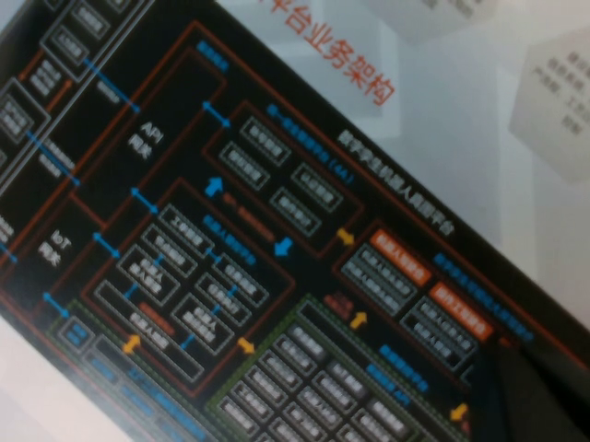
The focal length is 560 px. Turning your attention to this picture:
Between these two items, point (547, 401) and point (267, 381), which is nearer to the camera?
point (547, 401)

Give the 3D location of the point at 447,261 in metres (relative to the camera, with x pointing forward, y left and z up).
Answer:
(0.128, -0.035, -0.006)

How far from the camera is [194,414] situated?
14.0 cm

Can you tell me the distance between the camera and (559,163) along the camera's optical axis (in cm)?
13.1

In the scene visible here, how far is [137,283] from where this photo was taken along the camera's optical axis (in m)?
0.14

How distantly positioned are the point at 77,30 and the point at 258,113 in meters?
0.05

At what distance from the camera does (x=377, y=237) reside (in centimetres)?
13.0

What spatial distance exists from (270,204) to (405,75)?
0.143ft

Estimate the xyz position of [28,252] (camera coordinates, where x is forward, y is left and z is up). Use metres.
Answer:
(0.145, 0.068, -0.005)

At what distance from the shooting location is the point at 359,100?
5.16 inches

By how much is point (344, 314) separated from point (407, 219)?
0.03 meters

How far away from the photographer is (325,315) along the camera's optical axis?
133mm

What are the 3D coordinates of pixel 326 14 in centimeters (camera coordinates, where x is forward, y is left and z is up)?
(13.2, -0.8, 5.1)

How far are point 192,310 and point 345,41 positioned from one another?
7.4cm

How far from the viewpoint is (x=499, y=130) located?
13.0 centimetres

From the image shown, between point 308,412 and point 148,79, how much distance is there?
0.09 meters

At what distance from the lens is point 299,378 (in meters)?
0.13

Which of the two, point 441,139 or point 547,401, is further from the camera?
point 441,139

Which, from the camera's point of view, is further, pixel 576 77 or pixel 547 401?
pixel 576 77

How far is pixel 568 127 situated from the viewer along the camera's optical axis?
13.0 centimetres

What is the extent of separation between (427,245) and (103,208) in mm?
79
